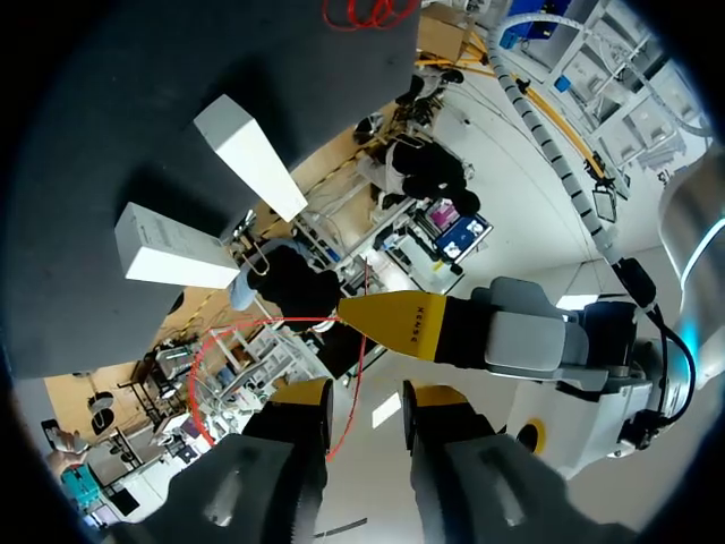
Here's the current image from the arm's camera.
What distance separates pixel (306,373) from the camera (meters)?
Maybe 4.293 meters.
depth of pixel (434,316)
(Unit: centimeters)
Roughly 8.8 centimeters.
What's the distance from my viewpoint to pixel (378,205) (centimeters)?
About 333.5 centimeters from the camera.
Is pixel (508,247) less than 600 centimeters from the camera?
Yes.
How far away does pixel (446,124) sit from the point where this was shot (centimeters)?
Roughly 243.2 centimeters from the viewpoint.
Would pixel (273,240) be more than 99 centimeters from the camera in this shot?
Yes.
